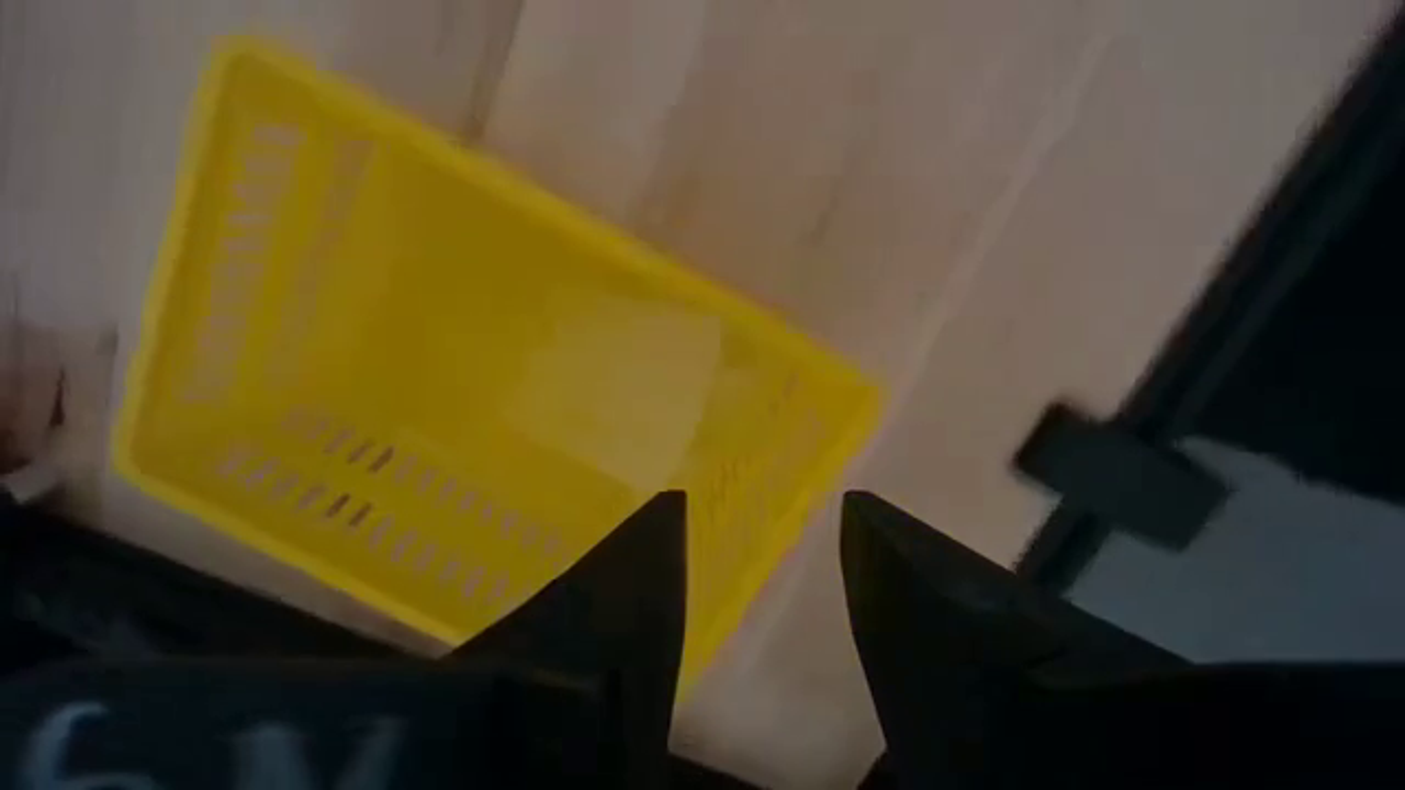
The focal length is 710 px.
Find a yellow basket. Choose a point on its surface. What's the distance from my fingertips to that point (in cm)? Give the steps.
Where the fingertips would meet: at (773, 526), depth ≈ 11.0 cm
Yellow basket: at (435, 374), depth ≈ 22.3 cm
Ahead = object depth - fingertip depth = 22.3 - 11.0 = 11.3 cm
Right of the fingertips ≈ -9.6 cm
Down from the fingertips ≈ -2.8 cm
Total distance = sqrt(ahead^2 + right^2 + down^2) = sqrt(11.3^2 + (-9.6)^2 + (-2.8)^2) = 15.1 cm
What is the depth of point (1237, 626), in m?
0.249
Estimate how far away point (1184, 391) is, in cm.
21.7
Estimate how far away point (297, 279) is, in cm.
20.9
